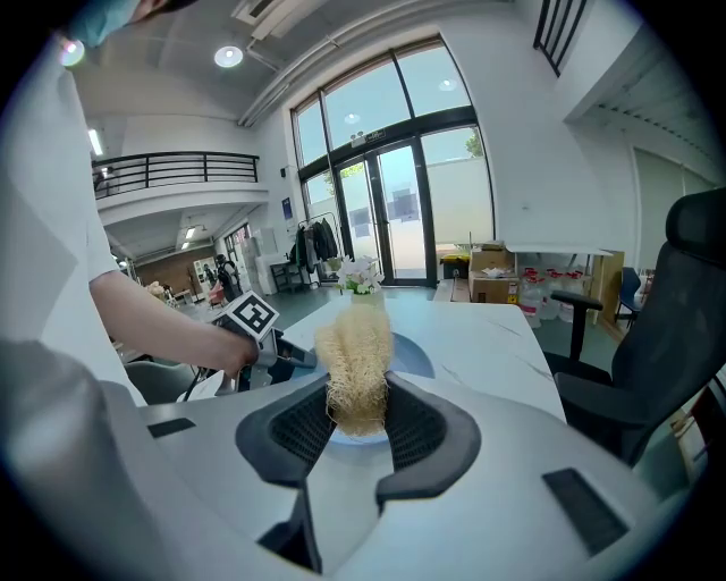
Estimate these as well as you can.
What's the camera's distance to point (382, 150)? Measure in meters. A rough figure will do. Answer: 2.37 meters
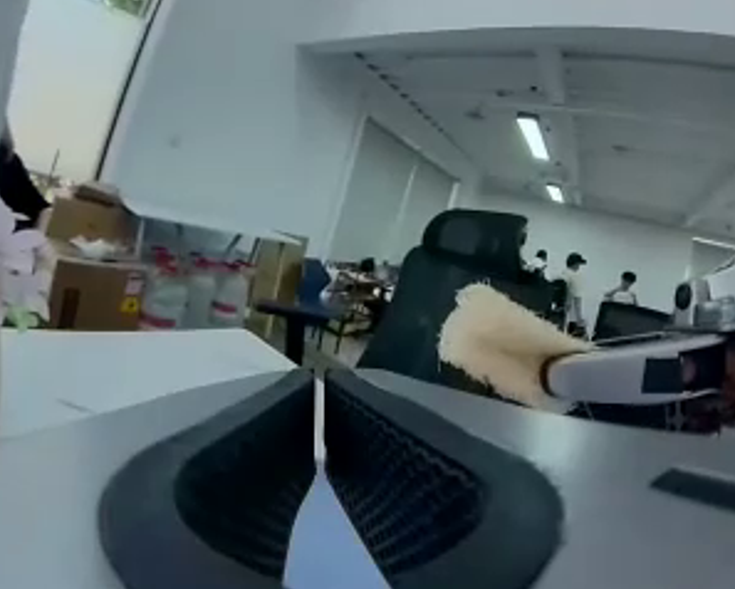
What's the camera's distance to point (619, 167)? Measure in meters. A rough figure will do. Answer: 4.12 meters
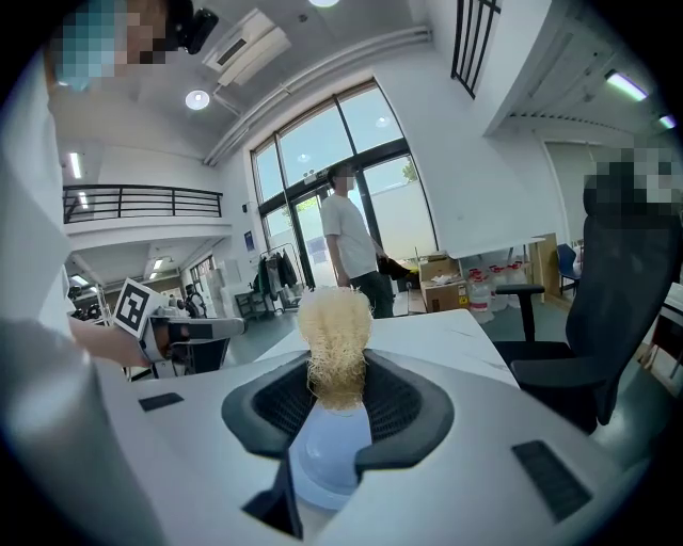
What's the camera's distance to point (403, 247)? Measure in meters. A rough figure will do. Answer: 2.57 meters
